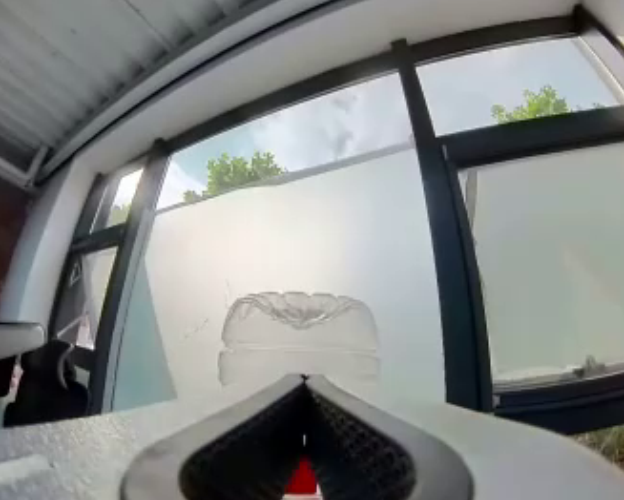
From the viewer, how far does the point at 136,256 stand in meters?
1.537

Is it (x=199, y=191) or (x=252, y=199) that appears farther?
(x=199, y=191)

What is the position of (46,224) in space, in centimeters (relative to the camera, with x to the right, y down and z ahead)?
(-199.8, -16.8, 173.0)

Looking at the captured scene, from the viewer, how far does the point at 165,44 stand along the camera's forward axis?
1402mm

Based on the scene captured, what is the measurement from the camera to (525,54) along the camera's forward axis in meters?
0.937

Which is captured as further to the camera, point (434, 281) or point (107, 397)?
point (107, 397)

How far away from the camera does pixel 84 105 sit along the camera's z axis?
175.9 cm

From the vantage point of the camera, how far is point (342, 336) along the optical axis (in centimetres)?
36.4

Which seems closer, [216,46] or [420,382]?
[420,382]

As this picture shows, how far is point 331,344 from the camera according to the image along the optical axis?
0.354m

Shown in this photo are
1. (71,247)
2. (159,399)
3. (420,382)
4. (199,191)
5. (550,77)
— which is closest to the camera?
(420,382)

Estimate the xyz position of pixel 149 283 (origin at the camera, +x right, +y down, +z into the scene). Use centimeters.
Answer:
(-85.7, 18.4, 142.2)

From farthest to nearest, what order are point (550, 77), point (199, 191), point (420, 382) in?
point (199, 191)
point (550, 77)
point (420, 382)

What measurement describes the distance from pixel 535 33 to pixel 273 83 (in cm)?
129.4

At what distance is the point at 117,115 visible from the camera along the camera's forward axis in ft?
5.455

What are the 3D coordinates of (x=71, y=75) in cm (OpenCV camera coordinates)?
(-170.2, -121.2, 148.6)

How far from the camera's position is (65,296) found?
176.3 centimetres

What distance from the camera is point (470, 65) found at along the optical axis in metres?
1.037

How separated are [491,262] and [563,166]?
0.407 m

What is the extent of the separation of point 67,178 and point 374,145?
233.5cm

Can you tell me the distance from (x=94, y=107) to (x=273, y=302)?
96.92 inches

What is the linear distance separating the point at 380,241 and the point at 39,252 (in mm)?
2333

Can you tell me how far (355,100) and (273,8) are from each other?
585mm
